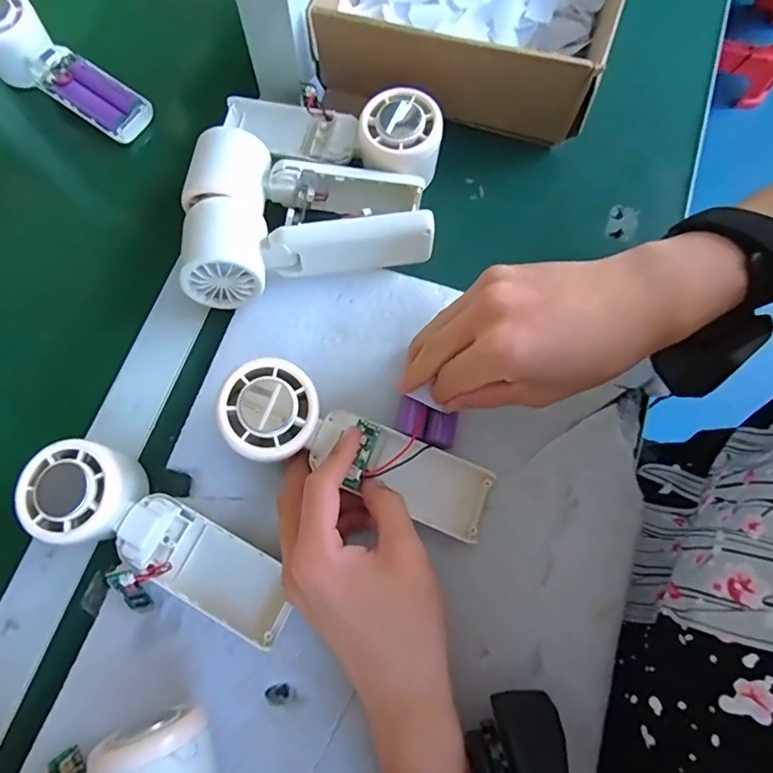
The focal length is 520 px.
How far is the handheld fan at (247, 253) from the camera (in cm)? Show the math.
Edge pixels: (182, 240), (430, 258)
True span ≈ 16.5 cm
Span in pixels = √((430 - 182)² + (258 - 240)²) = 249 px
Depth = focal length × true span / span in pixels = 520 × 16.5 / 249 = 34.5 cm
